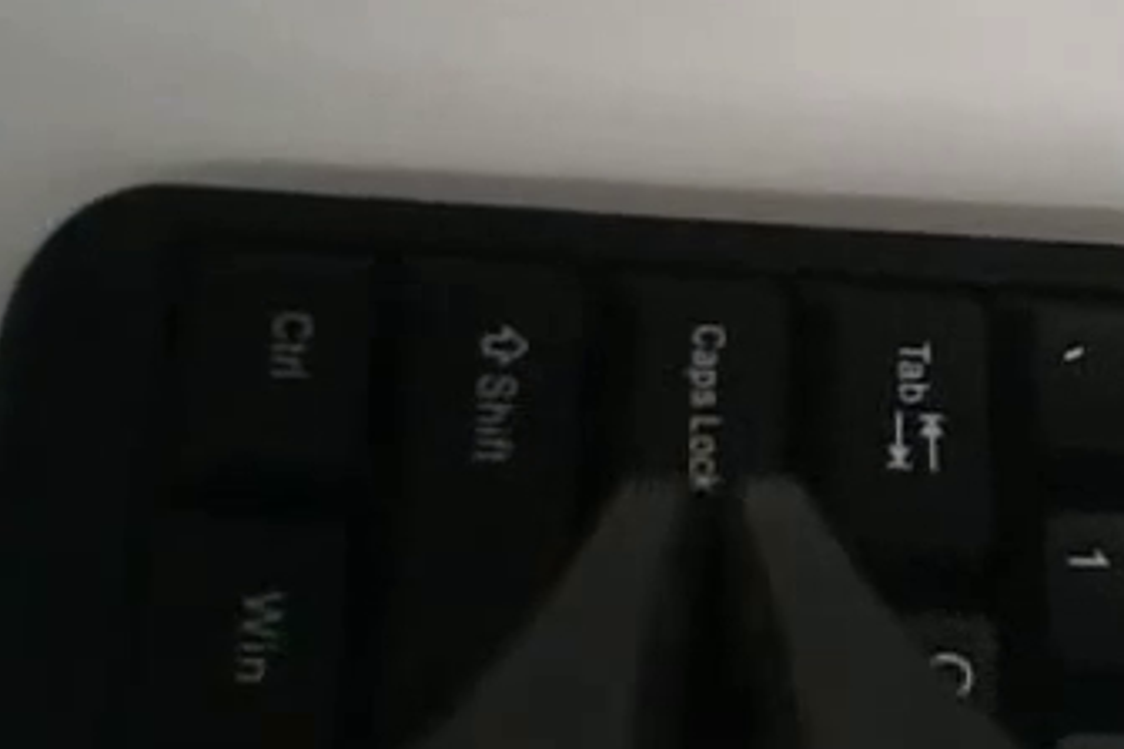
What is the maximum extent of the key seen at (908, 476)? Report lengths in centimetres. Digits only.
2.5
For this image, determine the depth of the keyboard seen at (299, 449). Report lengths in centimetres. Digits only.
14.3
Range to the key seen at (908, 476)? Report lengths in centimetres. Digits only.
14.8
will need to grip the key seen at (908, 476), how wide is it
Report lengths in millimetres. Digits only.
15
